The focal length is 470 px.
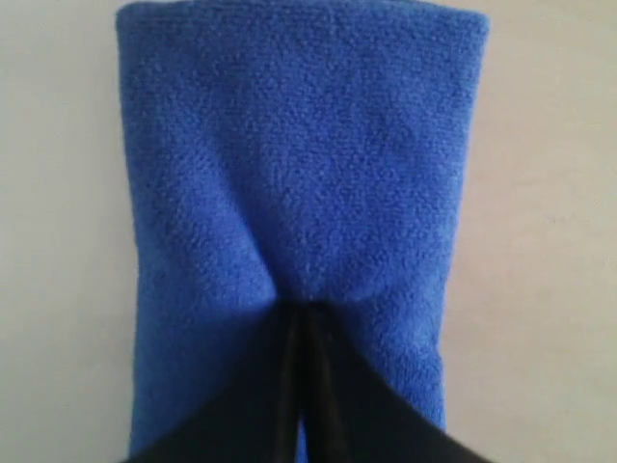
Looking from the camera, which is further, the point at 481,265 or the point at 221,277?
the point at 481,265

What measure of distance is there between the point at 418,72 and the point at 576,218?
76mm

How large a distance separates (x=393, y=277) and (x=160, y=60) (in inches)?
2.64

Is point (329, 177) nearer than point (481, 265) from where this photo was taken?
Yes

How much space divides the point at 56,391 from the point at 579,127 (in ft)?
0.540

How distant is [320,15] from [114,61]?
0.211 feet

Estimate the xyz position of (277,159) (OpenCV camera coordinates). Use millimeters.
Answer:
(-6, -11, 100)

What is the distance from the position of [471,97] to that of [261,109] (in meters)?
0.046

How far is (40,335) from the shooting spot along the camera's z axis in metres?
0.128

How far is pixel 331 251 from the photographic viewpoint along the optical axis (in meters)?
0.104

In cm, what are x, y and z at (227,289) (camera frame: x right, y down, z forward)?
(-1.7, 1.6, 10.1)

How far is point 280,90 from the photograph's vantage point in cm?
9.8

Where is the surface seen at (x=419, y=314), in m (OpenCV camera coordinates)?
(0.026, 0.023, 0.108)

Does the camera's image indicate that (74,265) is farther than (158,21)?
Yes

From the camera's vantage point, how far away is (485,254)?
0.139 m

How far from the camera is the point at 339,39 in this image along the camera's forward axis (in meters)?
0.097

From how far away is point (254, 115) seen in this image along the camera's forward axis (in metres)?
0.098

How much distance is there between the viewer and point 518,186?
0.459ft

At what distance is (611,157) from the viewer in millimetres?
142

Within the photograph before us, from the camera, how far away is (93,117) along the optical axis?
129mm

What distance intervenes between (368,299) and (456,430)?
0.063 metres
